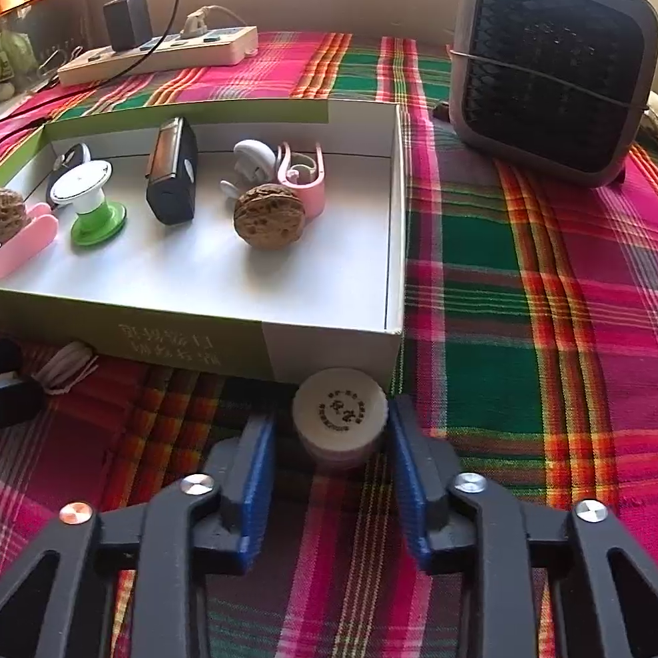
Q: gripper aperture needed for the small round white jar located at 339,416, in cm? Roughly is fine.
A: 3 cm.
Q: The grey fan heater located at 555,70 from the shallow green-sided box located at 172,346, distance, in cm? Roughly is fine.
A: 22 cm.
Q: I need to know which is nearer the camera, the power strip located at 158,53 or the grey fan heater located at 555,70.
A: The grey fan heater.
